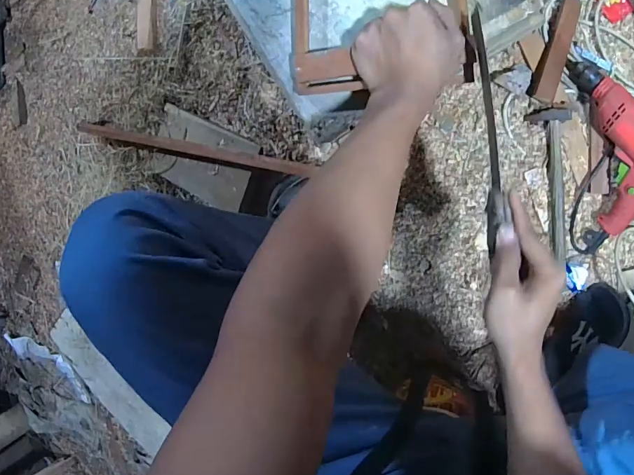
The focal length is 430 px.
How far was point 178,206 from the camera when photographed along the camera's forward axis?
37.0cm

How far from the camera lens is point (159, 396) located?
1.053 ft

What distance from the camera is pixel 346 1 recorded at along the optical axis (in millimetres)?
431

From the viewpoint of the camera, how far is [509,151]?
581 millimetres

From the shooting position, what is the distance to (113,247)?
0.288m

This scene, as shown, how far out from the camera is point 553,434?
330 millimetres

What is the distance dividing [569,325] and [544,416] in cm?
32.6

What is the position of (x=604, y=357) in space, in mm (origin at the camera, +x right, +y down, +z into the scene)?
(410, 194, 520)

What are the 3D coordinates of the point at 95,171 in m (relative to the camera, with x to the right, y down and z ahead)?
(-0.457, -0.117, 0.791)

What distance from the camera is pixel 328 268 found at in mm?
271

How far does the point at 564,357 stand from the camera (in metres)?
0.572

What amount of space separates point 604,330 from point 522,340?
0.380m

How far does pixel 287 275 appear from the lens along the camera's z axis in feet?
0.833

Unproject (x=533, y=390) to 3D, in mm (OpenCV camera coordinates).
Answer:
(191, 148, 345)

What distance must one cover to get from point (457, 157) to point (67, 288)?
21.18 inches
